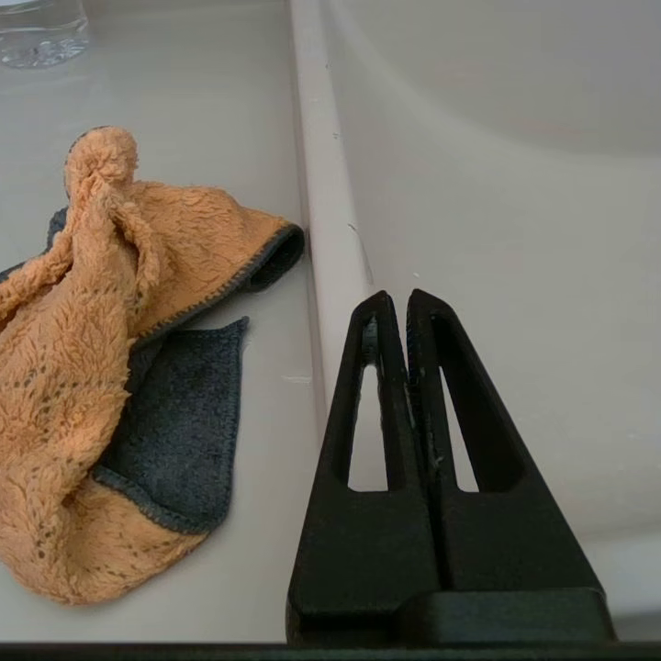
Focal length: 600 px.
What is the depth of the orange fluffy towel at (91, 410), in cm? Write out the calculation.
Actual size ≈ 15.2 cm
Edges: (6, 563), (215, 189)
Size in the image = sqrt((215 - 6)^2 + (563 - 189)^2) = 428 px
Distance = focal length * actual size / size in the image = 600 * 15.2 / 428 = 21.3 cm
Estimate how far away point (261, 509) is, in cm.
19.6
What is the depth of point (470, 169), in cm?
39.2
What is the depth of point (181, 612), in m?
0.18
